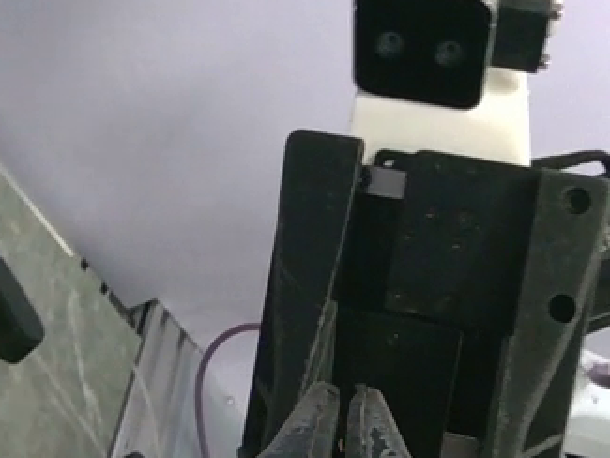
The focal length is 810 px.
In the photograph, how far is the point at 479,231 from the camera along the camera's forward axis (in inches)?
9.36

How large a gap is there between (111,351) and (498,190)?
0.53 m

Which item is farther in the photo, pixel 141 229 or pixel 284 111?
pixel 141 229

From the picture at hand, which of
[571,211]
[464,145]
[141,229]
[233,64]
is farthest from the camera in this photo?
[141,229]

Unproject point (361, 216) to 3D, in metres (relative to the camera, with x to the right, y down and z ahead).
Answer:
(0.018, -0.003, 0.247)

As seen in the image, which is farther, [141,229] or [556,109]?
[141,229]

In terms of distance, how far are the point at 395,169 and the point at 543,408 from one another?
87 mm

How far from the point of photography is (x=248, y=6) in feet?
2.16

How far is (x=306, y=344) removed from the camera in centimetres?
21.2

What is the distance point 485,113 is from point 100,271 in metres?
0.60

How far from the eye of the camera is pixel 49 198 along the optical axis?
754 millimetres

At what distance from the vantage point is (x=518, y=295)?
0.21 metres

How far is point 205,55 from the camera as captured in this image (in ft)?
2.23

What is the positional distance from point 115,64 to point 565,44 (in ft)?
1.20

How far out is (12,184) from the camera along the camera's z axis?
0.68 meters

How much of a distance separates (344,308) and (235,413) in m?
0.65

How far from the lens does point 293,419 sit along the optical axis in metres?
0.12

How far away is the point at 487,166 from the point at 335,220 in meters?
0.05

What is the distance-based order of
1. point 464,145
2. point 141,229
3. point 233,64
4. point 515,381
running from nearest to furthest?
1. point 515,381
2. point 464,145
3. point 233,64
4. point 141,229

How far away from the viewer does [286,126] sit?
2.330 feet

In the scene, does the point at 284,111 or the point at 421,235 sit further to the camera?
the point at 284,111

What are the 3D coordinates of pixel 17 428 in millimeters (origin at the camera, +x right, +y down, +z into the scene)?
(-193, 136, 558)

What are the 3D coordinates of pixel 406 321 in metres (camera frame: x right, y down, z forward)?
(0.031, 0.028, 0.240)
